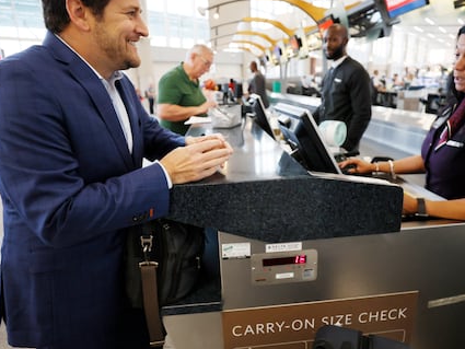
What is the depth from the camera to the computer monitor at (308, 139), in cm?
94.3
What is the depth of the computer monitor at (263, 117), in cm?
174.1
